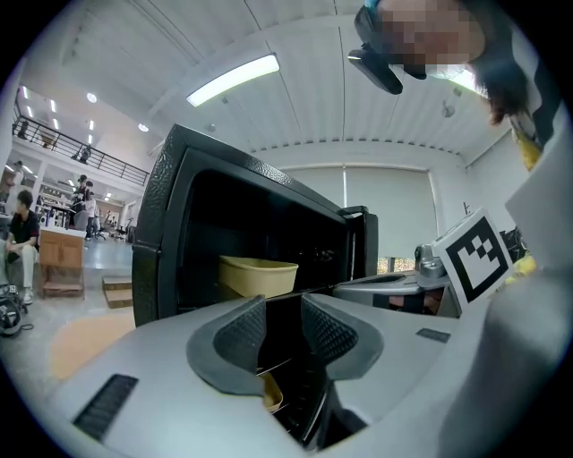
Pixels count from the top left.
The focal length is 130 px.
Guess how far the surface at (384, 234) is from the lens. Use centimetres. 171.1 cm.
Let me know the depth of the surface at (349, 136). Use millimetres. 1813 mm.
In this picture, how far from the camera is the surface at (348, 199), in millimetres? 1943 mm.
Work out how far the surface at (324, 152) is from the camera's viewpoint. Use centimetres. 201.6 cm.
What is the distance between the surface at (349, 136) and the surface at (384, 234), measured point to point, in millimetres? 1638 mm.
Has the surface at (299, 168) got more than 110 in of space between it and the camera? No.
